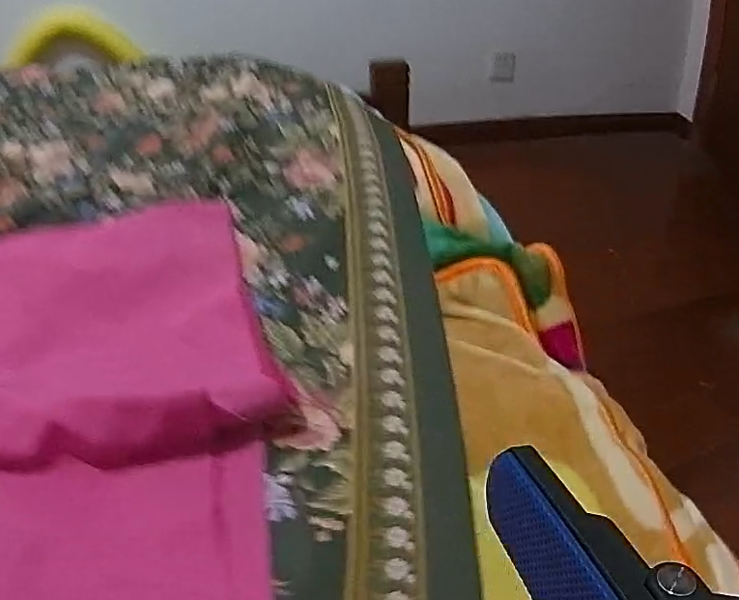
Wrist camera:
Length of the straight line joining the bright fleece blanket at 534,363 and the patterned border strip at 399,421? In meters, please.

The real-world distance between the bright fleece blanket at 534,363 and the patterned border strip at 399,421 is approximately 0.117 m.

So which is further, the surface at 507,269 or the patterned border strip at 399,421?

As for the surface at 507,269 and the patterned border strip at 399,421, the farther away is the surface at 507,269.

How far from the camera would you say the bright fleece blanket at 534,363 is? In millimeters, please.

The camera is separated from the bright fleece blanket at 534,363 by 402 mm.

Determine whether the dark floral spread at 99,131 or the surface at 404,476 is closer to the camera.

Weighing the dark floral spread at 99,131 against the surface at 404,476 for camera distance, the nearer is the surface at 404,476.

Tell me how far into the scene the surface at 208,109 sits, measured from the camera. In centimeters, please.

The surface at 208,109 sits 63.2 cm from the camera.

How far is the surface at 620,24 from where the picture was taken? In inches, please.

The surface at 620,24 has a depth from the camera of 71.3 in.

